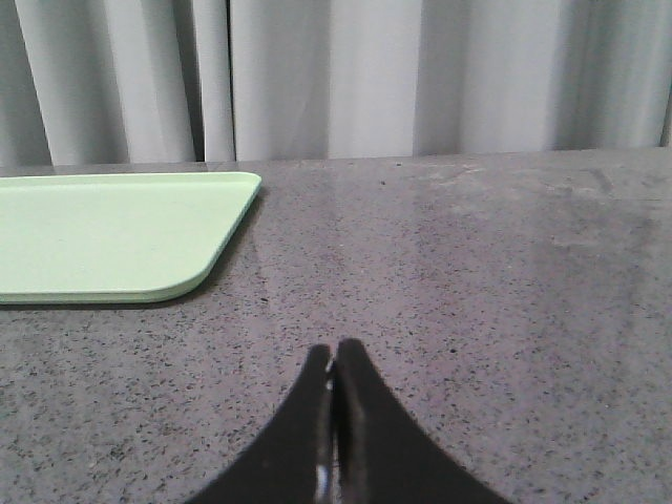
**Question:** If I'm looking through this camera, how far away is the green tray at pixel column 105, row 231?
**Answer:** 443 mm.

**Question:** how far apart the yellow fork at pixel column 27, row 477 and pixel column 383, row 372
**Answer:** Not visible.

